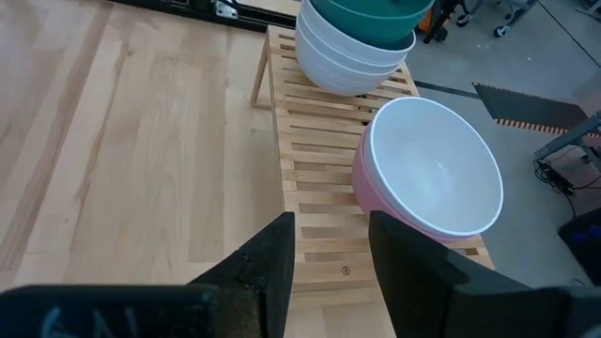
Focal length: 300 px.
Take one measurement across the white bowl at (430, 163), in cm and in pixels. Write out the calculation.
Physical size ≈ 14.6 cm
Edges: (377, 112), (490, 225)
Size in the image = sqrt((490 - 377)^2 + (225 - 112)^2) = 160 px
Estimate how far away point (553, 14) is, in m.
4.52
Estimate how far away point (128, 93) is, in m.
0.53
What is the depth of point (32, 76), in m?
0.49
